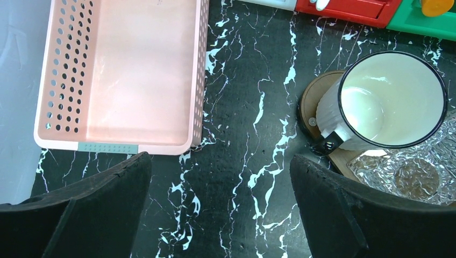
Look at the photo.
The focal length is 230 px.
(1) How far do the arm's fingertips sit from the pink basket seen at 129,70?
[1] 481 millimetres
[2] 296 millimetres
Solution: [2]
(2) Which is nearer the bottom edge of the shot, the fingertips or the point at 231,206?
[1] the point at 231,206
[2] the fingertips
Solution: [1]
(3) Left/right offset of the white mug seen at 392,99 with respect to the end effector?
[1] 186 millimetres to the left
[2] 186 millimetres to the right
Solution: [2]
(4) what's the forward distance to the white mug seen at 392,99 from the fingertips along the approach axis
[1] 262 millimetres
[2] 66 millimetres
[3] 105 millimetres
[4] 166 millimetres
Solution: [3]
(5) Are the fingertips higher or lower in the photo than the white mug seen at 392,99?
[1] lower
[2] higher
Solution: [1]
